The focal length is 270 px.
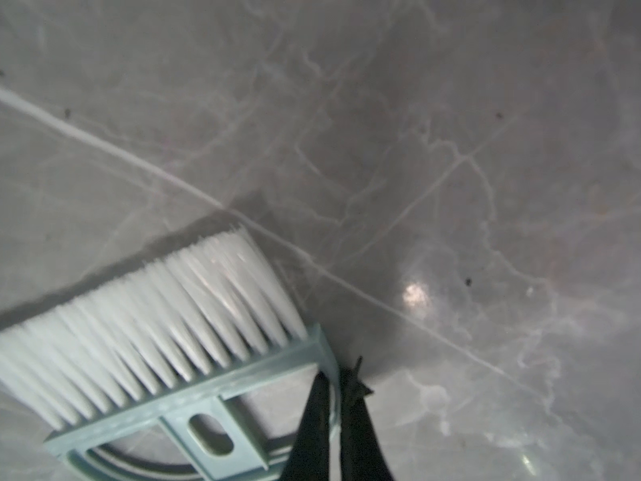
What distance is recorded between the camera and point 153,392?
3.74 inches

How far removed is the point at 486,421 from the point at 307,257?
0.303 feet

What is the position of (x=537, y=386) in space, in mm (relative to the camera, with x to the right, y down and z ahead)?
(78, 49, 96)

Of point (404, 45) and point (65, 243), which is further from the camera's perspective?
point (65, 243)

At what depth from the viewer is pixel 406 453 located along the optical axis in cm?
11.0

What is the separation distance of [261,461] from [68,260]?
9.3 centimetres

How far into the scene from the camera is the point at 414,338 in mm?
90

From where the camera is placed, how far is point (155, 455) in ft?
0.373

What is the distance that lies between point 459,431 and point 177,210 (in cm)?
12.5

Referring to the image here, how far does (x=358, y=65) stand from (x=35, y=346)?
0.416ft

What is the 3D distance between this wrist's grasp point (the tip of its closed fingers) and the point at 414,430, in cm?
4.1

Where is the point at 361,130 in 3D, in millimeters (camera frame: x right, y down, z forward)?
(11, -26, 68)

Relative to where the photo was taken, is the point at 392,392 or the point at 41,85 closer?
the point at 41,85

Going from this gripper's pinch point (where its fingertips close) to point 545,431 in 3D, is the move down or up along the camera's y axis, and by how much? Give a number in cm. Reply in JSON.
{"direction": "down", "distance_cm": 2.2}

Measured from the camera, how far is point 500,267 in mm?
80

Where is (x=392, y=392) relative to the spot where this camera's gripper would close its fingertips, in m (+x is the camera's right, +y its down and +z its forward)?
(0.024, 0.004, 0.003)

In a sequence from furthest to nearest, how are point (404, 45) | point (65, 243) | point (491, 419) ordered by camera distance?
point (491, 419)
point (65, 243)
point (404, 45)

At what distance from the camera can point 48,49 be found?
64mm

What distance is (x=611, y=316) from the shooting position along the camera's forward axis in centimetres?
8.5

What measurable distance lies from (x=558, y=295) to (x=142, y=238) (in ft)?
0.420

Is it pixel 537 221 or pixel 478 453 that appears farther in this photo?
pixel 478 453

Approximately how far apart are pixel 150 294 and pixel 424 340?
88mm

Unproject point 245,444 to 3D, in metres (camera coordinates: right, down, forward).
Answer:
(-0.027, 0.070, 0.102)

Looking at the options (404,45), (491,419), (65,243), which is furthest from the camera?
(491,419)

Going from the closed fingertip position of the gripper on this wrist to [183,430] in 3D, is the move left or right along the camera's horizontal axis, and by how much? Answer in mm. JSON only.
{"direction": "left", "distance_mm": 52}

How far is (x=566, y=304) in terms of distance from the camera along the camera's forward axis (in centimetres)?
8.4

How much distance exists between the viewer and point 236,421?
0.324ft
